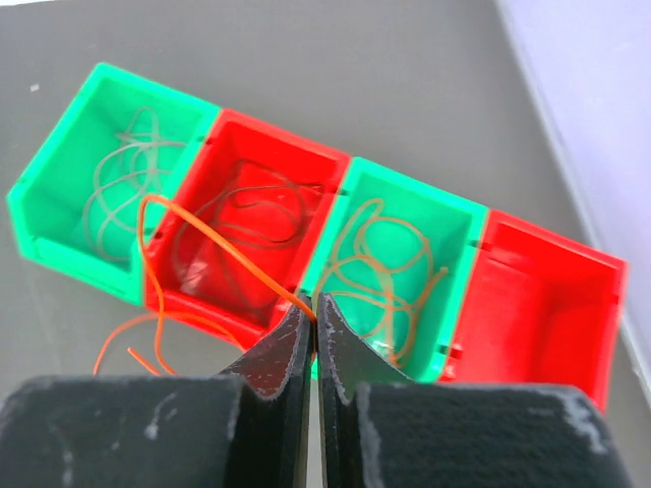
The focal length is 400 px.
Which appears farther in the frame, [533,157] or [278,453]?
[533,157]

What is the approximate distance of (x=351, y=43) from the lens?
467 millimetres

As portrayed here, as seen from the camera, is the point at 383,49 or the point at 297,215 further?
the point at 383,49

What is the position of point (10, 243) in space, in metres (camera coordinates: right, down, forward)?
(-0.306, -0.004, 0.382)

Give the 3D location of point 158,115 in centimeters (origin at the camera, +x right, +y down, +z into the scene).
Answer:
(-15.6, -12.3, 36.9)

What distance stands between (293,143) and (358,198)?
76 mm

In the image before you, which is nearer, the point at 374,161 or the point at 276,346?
the point at 276,346

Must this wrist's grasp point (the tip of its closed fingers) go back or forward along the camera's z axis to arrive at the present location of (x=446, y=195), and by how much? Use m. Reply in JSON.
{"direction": "forward", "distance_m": 0.182}

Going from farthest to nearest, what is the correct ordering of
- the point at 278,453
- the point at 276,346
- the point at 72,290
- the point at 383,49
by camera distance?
the point at 383,49
the point at 72,290
the point at 276,346
the point at 278,453

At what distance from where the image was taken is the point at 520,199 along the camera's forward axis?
42.1 cm

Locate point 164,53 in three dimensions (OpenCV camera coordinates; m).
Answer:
(-0.184, -0.222, 0.451)

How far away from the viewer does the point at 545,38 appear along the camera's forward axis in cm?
47.6

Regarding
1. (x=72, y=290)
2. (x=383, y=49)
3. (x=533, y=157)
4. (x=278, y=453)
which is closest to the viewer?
(x=278, y=453)

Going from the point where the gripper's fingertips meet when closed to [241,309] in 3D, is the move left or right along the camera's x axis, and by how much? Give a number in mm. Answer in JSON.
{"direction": "left", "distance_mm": 75}

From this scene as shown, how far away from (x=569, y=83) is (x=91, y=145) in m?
0.516

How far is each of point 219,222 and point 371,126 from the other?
7.63 inches

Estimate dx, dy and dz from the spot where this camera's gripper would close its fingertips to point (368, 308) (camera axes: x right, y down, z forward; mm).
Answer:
(44, 37, 227)

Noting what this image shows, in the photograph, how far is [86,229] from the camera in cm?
38.6

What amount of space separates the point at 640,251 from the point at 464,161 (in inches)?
7.98

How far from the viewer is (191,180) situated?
32.4 centimetres

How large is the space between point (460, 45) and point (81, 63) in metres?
0.439

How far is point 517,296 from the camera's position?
0.390 metres

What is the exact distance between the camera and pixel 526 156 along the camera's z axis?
43.6 centimetres

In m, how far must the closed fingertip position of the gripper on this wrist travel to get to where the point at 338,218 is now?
0.178

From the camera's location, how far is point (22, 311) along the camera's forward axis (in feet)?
1.199

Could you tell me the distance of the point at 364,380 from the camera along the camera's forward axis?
74 millimetres
